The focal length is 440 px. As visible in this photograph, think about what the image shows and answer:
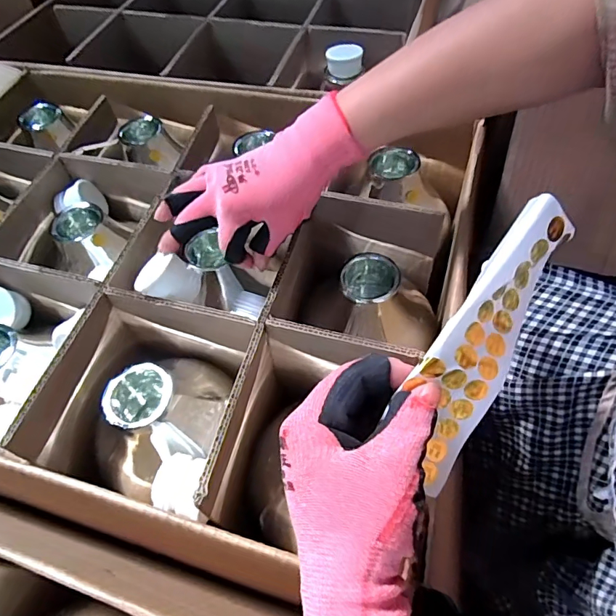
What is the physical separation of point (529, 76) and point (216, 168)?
0.22 metres

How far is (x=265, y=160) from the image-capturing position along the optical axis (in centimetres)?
31.7

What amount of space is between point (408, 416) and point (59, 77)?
622mm

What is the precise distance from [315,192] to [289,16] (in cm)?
57.9

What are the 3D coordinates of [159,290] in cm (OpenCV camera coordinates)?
(-12.3, -1.5, 36.4)

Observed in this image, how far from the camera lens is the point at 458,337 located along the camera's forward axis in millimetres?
219

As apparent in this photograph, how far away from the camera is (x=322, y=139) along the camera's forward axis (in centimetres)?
30.1

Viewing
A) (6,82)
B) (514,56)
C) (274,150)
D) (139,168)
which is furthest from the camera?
(6,82)

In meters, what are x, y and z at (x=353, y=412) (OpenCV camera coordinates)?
(0.022, 0.050, 0.209)

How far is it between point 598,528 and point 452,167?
0.38 m

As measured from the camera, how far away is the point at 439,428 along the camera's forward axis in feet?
0.77

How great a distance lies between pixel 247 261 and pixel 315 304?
92 mm

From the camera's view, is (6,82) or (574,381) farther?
(6,82)

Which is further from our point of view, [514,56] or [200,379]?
[200,379]

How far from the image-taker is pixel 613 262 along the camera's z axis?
0.50 m

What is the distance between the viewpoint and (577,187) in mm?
461

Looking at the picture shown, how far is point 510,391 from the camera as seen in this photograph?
35.5cm

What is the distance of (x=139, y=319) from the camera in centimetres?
39.3

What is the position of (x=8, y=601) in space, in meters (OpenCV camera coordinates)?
(-0.200, 0.196, 0.295)

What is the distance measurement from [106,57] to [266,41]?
261 millimetres

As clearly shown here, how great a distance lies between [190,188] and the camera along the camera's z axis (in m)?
0.34

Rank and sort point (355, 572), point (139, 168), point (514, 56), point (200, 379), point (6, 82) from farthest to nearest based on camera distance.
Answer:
1. point (6, 82)
2. point (139, 168)
3. point (200, 379)
4. point (514, 56)
5. point (355, 572)

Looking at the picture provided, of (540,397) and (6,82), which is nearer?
(540,397)
